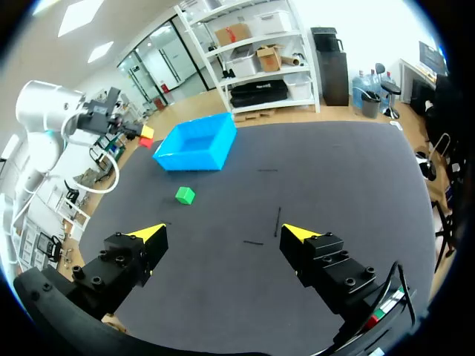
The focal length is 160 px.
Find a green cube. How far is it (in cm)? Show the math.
Position in the image: (184, 194)
Opposite edges: (176, 191), (194, 199)
Size in pixels = sqrt((194 - 176)^2 + (199 - 191)^2) = 20 px
Actual size: about 4.8 cm
Distance from the camera = focal length * actual size / size in pixels = 160 * 4.8 / 20 = 38.4 cm
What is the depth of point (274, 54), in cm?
115.4
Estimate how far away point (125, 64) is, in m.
3.10
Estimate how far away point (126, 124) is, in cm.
26.9
